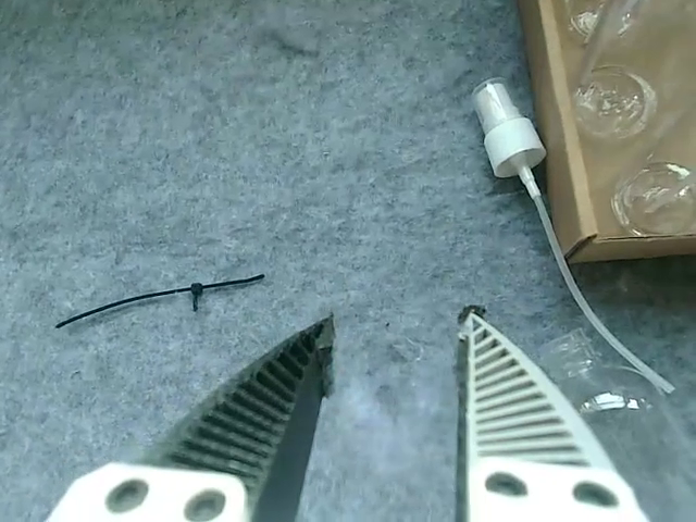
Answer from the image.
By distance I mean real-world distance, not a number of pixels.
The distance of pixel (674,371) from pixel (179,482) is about 0.198 m.
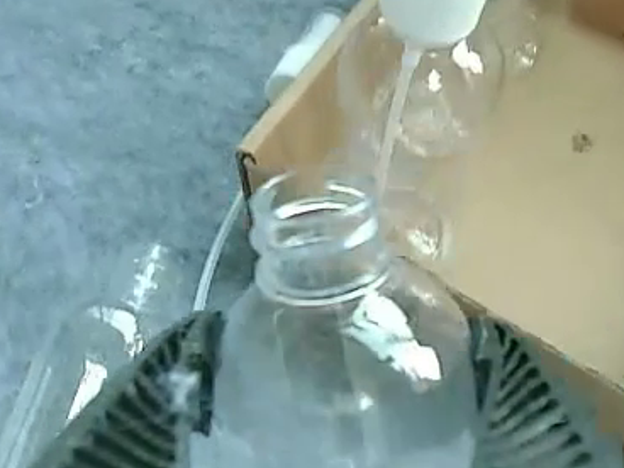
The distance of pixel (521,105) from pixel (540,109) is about 0.007 m.
